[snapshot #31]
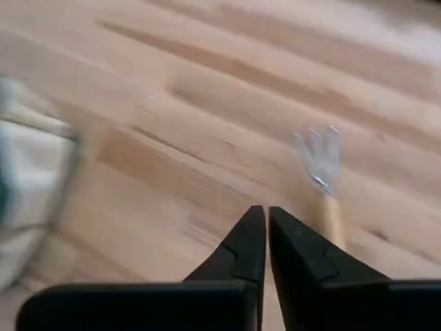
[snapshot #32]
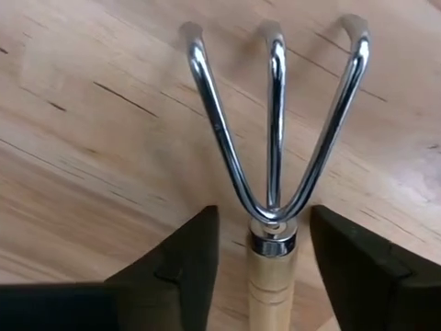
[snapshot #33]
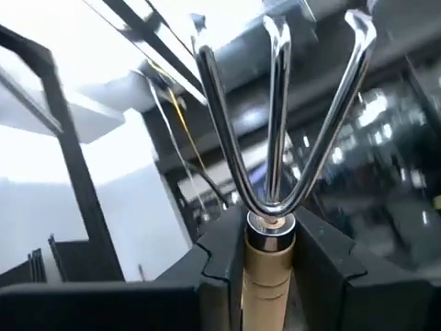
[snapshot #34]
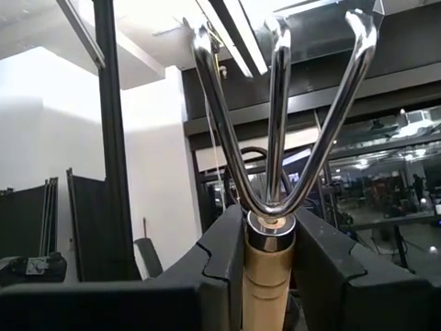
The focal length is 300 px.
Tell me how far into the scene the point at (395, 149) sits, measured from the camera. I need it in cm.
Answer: around 335.4 cm
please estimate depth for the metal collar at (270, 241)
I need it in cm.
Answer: around 8.8 cm
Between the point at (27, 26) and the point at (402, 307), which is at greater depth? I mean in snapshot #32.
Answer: the point at (27, 26)
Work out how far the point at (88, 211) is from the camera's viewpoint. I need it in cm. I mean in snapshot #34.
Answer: around 290.8 cm
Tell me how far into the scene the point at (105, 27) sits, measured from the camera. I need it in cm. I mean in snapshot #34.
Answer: around 68.9 cm
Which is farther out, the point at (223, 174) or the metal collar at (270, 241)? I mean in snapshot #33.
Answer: the point at (223, 174)
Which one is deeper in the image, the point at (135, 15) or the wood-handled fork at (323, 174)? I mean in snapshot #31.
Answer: the point at (135, 15)
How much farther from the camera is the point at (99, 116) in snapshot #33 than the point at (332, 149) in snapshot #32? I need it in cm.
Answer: 350.7 cm
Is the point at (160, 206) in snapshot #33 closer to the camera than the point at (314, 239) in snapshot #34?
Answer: no
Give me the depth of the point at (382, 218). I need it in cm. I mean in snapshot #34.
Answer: around 335.7 cm
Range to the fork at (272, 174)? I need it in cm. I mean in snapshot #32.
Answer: around 8.4 cm
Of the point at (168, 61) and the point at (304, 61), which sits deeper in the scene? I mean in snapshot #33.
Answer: the point at (304, 61)
